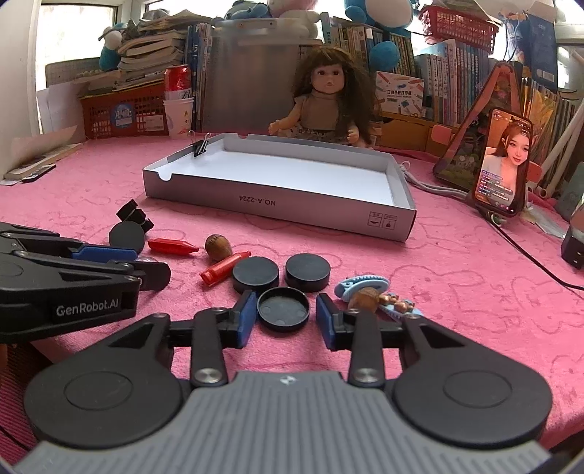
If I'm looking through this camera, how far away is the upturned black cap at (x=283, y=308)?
Close to 156 millimeters.

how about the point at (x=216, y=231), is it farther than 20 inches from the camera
no

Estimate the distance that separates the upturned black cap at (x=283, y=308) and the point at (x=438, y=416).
Close to 122 millimeters.

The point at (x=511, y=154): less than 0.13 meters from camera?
no

